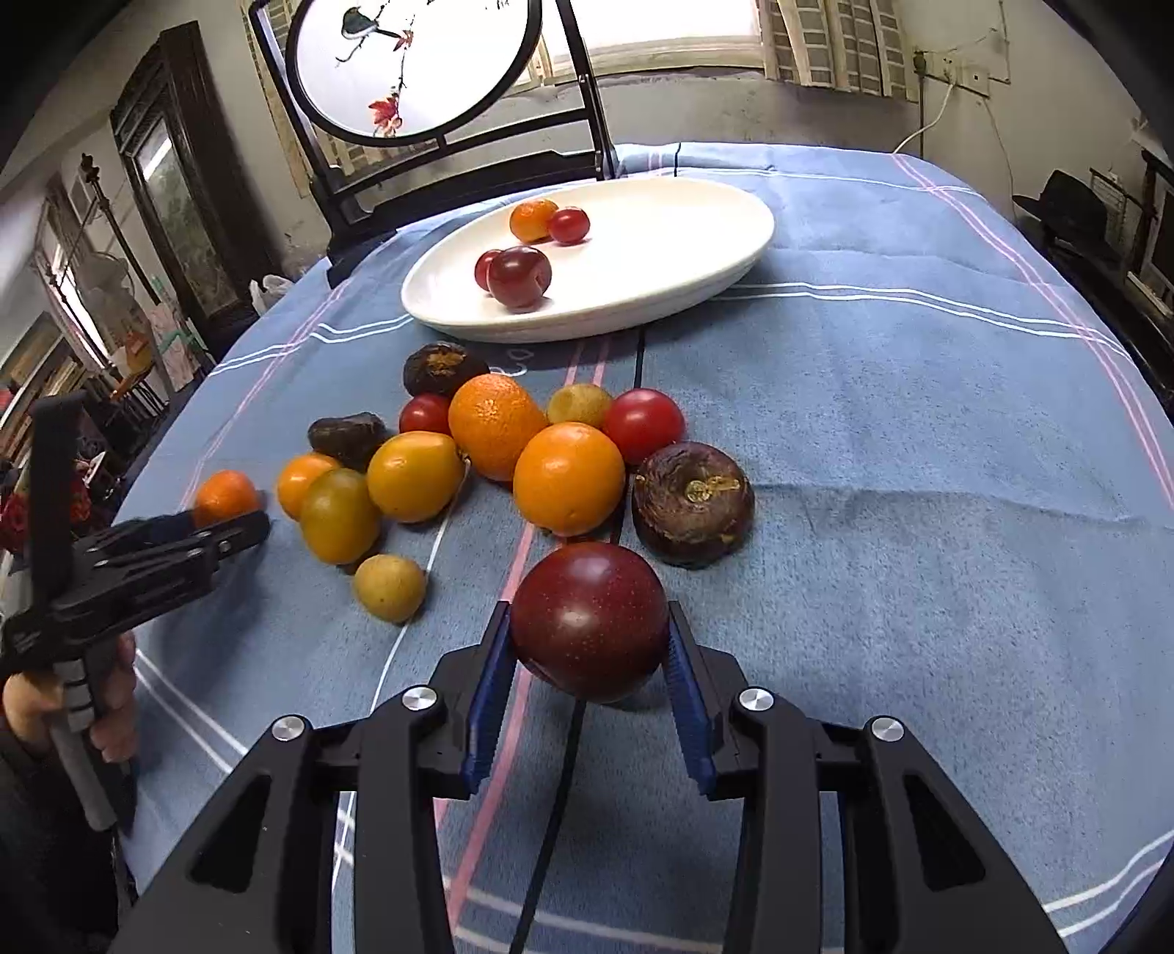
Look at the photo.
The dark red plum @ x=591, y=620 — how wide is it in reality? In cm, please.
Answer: 3.8 cm
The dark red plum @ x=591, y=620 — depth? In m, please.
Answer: 0.097 m
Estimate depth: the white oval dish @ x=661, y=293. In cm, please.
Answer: 18.7 cm
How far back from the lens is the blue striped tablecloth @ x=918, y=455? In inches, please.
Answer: 5.7 in
